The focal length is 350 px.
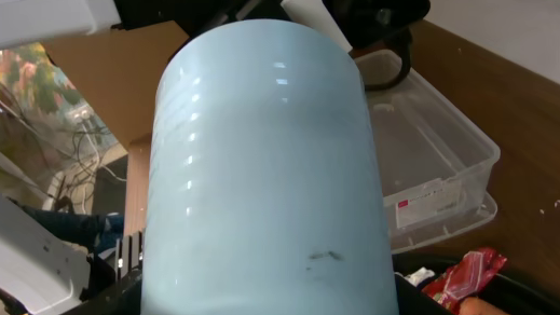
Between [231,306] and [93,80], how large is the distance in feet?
2.677

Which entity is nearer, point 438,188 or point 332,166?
point 332,166

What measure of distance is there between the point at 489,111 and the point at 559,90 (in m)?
0.109

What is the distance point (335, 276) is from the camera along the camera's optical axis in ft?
0.228

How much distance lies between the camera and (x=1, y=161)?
79.50 inches

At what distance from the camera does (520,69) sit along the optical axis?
2.161 feet

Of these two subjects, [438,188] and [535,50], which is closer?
[438,188]

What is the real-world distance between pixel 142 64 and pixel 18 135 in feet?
6.273

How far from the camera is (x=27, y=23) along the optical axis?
203 mm

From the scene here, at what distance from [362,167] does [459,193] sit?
40.5 cm

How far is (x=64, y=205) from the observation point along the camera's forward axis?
2155mm

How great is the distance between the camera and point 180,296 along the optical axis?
0.068 metres

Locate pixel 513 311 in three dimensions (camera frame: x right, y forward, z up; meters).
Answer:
(0.250, 0.387, -0.165)

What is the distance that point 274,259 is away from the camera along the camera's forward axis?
67 millimetres

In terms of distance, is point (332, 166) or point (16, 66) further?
point (16, 66)

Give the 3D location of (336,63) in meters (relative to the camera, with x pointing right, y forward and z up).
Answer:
(0.015, 0.096, 0.026)

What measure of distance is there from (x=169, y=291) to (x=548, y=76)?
0.745 metres

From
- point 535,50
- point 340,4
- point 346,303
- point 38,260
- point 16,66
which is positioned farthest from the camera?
point 16,66

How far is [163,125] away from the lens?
0.294 feet

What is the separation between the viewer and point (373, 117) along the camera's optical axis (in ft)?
2.219

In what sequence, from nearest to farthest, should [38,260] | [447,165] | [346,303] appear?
[346,303] → [38,260] → [447,165]

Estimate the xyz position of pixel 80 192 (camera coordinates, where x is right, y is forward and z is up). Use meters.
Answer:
(-1.315, 2.214, -0.231)

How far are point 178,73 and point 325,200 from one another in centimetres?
5.1
